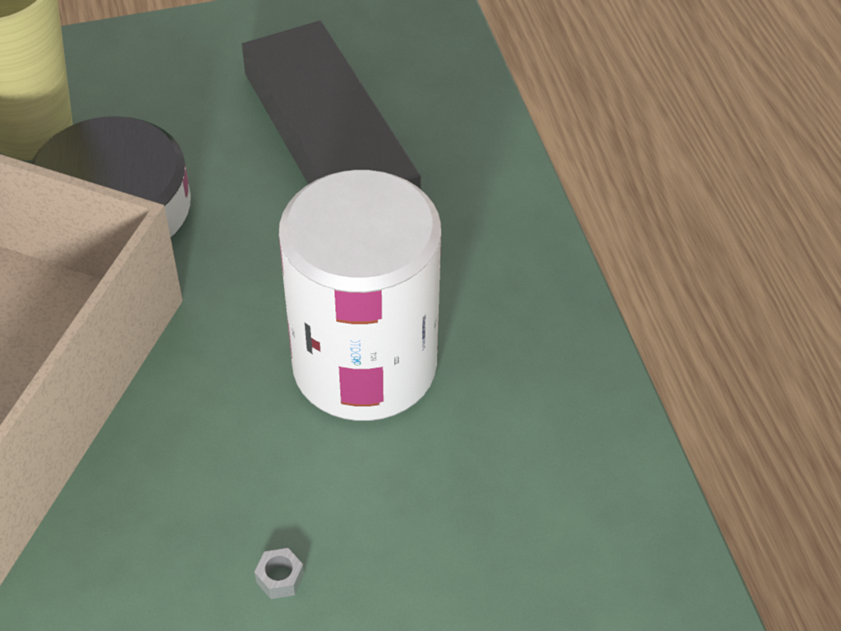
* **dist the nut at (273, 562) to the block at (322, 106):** 28 centimetres
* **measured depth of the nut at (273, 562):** 65 centimetres
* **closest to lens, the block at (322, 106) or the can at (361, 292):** the can
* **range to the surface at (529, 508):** 68 centimetres
